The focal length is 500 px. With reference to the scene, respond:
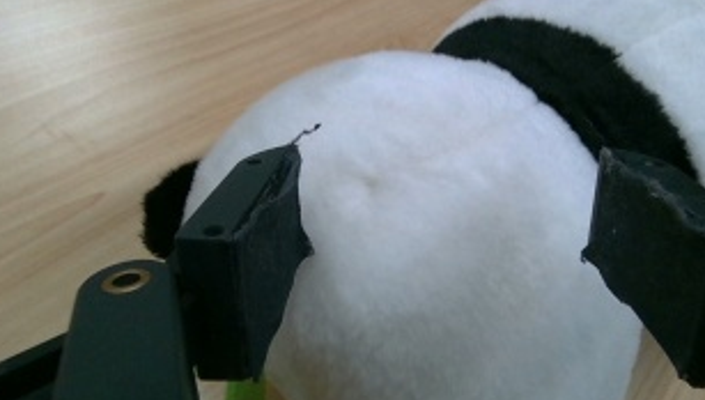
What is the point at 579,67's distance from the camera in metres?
0.149

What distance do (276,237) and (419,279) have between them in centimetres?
4.8

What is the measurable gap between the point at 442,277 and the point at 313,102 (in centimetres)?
5.9

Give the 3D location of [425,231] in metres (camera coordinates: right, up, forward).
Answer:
(0.019, -0.008, 0.126)

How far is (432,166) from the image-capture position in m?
0.131

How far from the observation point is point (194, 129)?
0.829 ft

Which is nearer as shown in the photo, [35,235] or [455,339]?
[455,339]

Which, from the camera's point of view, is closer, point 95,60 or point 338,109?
point 338,109

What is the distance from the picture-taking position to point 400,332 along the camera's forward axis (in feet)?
0.399

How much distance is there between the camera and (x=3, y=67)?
25.6 cm

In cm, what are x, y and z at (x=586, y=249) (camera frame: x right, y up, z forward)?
(4.9, -1.0, 10.1)

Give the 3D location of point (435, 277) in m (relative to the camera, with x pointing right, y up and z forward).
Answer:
(0.021, -0.019, 0.123)

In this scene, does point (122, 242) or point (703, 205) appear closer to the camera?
point (703, 205)

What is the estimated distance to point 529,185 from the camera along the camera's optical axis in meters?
0.131

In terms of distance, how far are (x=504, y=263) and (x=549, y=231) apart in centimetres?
1.6

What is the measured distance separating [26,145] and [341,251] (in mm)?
191

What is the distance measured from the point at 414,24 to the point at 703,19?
0.214m

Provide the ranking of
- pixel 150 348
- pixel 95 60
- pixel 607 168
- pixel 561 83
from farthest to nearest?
pixel 95 60 → pixel 561 83 → pixel 607 168 → pixel 150 348

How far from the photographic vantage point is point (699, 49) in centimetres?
14.5

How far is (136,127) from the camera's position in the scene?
0.814 ft

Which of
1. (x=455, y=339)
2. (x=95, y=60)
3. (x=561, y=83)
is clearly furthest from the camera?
(x=95, y=60)

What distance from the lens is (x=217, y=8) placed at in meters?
0.312
